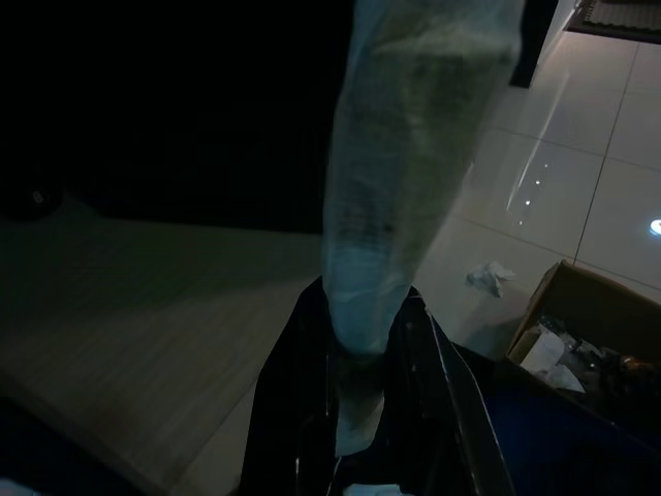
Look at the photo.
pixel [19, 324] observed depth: 36.0 inches
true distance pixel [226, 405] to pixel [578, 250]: 35.6 inches
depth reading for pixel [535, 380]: 25.7 inches
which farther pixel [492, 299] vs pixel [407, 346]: pixel [492, 299]
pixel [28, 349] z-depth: 34.6 inches
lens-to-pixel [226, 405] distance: 31.3 inches
